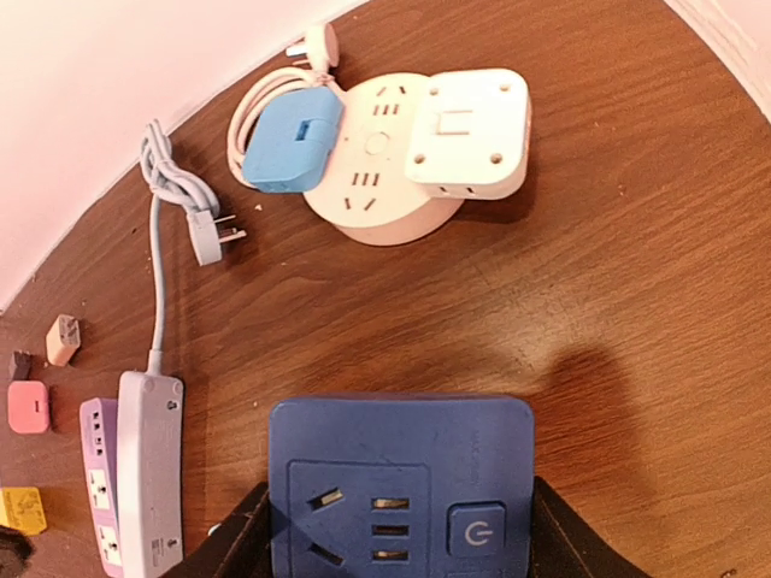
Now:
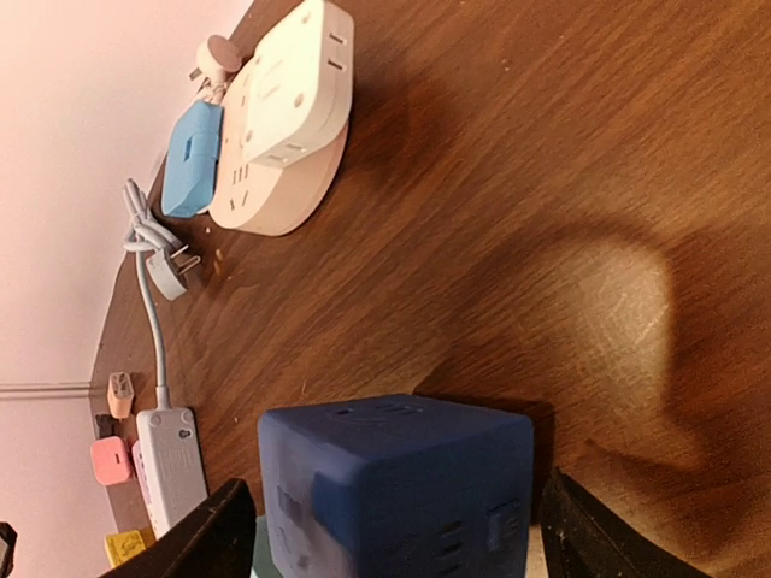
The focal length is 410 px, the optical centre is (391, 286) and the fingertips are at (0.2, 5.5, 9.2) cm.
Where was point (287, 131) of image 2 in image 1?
[479, 179]
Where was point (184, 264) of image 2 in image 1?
[223, 233]
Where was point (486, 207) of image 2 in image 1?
[586, 287]
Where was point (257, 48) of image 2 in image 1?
[428, 79]
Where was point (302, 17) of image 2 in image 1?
[501, 84]
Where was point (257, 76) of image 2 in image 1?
[430, 106]
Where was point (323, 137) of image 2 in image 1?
[498, 194]
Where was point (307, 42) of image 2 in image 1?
[508, 111]
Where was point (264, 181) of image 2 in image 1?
[403, 198]
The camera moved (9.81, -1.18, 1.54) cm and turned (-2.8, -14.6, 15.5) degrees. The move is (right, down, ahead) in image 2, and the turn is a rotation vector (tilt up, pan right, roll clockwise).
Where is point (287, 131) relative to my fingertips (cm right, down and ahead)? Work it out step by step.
Same point in image 1: (479, 179)
Lens distortion: small
Without the rotation = (479, 179) rotated by (2.8, 14.6, -15.5) degrees = (559, 111)
Shift in x = 559 - 287 = 272 px
Pixels from centre = 559 - 391 = 168 px
Depth = (focal length * move right - pixels from centre * move ahead) / shift = (410 * 9.81 - 168 * 1.54) / 272 = (4022.1 - 258.72) / 272 = 3763.38 / 272 = 13.8 cm
Right of the camera: about -3.8 cm
Down from the camera: about -5.6 cm
Offset = (right, down, depth) - fingertips = (-3.8, -5.6, 13.8) - (0.2, 5.5, 9.2) = (-4.0, -11.1, 4.6) cm
Would the fingertips close on that exact spot? no
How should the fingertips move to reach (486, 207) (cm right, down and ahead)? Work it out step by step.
Same point in image 1: (586, 287)
Lens distortion: too large to triangulate
Estimated depth: about 13.4 cm
Right of the camera: about 3.2 cm
Down from the camera: about -2.7 cm
Offset = (right, down, depth) - fingertips = (3.2, -2.7, 13.4) - (0.2, 5.5, 9.2) = (3.0, -8.2, 4.2) cm
Would the fingertips close on that exact spot? no
